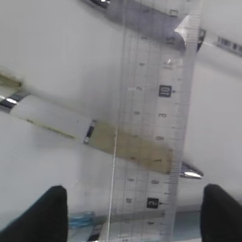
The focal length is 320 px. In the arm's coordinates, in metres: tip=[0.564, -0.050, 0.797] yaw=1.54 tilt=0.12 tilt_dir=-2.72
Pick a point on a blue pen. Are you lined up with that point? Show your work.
Blue pen: at (135, 229)
Where the gripper would land: (136, 183)
Gap right in the picture ≈ 0.000 m
Gap up in the picture ≈ -0.021 m
Picture right, in the arm's axes = (cos(yaw), sin(yaw)) = (cos(1.54), sin(1.54)) = (0.031, 1.000)
Picture up, in the arm's axes = (-sin(yaw), cos(yaw)) = (-1.000, 0.031)
Move = gap right * picture right + gap up * picture up = 0.000 * (0.031, 1.000) + (-0.021) * (-1.000, 0.031) = (0.021, -0.001) m
New position = tip + move = (0.564, -0.050) + (0.021, -0.001) = (0.585, -0.051) m
Length of the move = sqrt(0.021^2 + (-0.001)^2) = 0.021 m
Lined up (within 0.02 m)? 0.021 >= 0.02, so no
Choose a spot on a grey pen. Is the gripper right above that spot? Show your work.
Grey pen: at (144, 19)
Where the gripper would land: (136, 183)
Gap right in the picture ≈ 0.002 m
Gap up in the picture ≈ 0.068 m
Picture right, in the arm's axes = (cos(yaw), sin(yaw)) = (cos(1.54), sin(1.54)) = (0.031, 1.000)
Picture up, in the arm's axes = (-sin(yaw), cos(yaw)) = (-1.000, 0.031)
Move = gap right * picture right + gap up * picture up = 0.002 * (0.031, 1.000) + 0.068 * (-1.000, 0.031) = (-0.068, 0.004) m
New position = tip + move = (0.564, -0.050) + (-0.068, 0.004) = (0.496, -0.046) m
Length of the move = sqrt((-0.068)^2 + 0.004^2) = 0.068 m
Lined up (within 0.02 m)? 0.068 >= 0.02, so no
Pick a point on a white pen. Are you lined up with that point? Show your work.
White pen: at (59, 121)
Where the gripper would land: (136, 183)
Gap right in the picture ≈ -0.032 m
Gap up in the picture ≈ 0.028 m
Picture right, in the arm's axes = (cos(yaw), sin(yaw)) = (cos(1.54), sin(1.54)) = (0.031, 1.000)
Picture up, in the arm's axes = (-sin(yaw), cos(yaw)) = (-1.000, 0.031)
Move = gap right * picture right + gap up * picture up = -0.032 * (0.031, 1.000) + 0.028 * (-1.000, 0.031) = (-0.029, -0.031) m
New position = tip + move = (0.564, -0.050) + (-0.029, -0.031) = (0.535, -0.081) m
Length of the move = sqrt((-0.029)^2 + (-0.031)^2) = 0.042 m
Lined up (within 0.02 m)? 0.042 >= 0.02, so no
